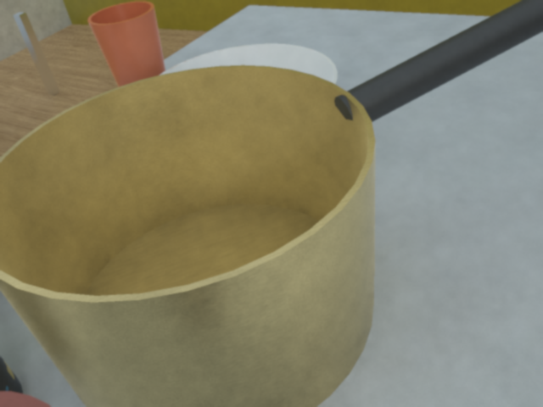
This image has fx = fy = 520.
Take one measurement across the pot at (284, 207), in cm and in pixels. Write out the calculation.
Real size ≈ 20.2 cm
Endpoints: (255, 65), (324, 400)
Apparent size = sqrt((324 - 255)^2 + (400 - 65)^2) = 342 px
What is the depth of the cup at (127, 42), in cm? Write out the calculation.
Real size ≈ 5.7 cm
Endpoints: (102, 50), (158, 33)
Apparent size = sqrt((158 - 102)^2 + (50 - 33)^2) = 59 px
Depth = focal length * real size / apparent size = 520 * 5.7 / 59 = 50.2 cm
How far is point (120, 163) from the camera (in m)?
0.355
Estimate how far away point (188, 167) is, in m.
0.380
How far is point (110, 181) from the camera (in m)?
0.355
